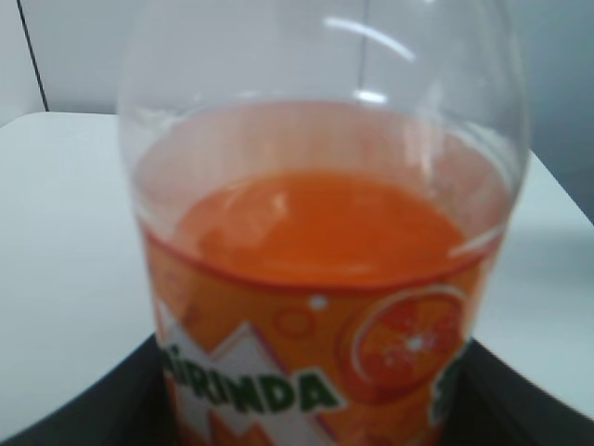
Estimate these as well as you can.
- What's the distance between the point at <217, 48> and the point at <207, 85>? Report lengths in mm.
- 36 millimeters
- Can you tell if the point at <7, 347> is more than 100 millimeters away from the camera?
- yep
- the depth at the point at <529, 132>? Report lengths in mm.
- 466 millimeters
- Is the point at <217, 48> in excess of 970 millimeters from the lens?
- nope
